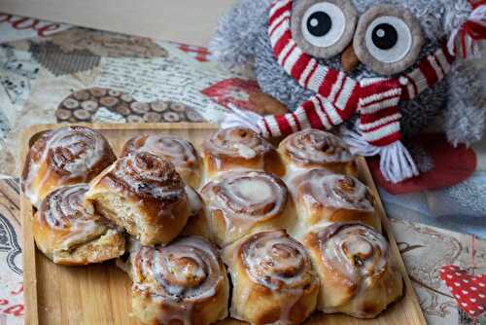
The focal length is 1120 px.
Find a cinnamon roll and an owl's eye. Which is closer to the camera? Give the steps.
Cinnamon roll: pixel (142, 198), depth ≈ 82.0 cm
Owl's eye: pixel (388, 39), depth ≈ 97.1 cm
Compare the depths: 82.0 < 97.1
Closer: cinnamon roll
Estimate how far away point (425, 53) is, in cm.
99.1
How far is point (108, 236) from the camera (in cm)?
84.5
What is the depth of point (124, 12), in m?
1.18
